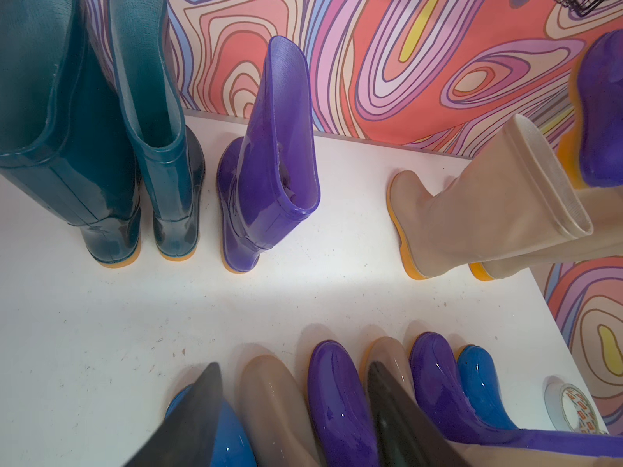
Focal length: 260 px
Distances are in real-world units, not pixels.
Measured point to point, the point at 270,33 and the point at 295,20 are forty-eight millimetres apart.
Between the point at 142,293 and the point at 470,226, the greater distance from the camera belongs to the point at 470,226.
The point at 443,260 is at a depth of four hundred seventy-six millimetres.
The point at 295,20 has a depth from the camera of four hundred thirty-seven millimetres.
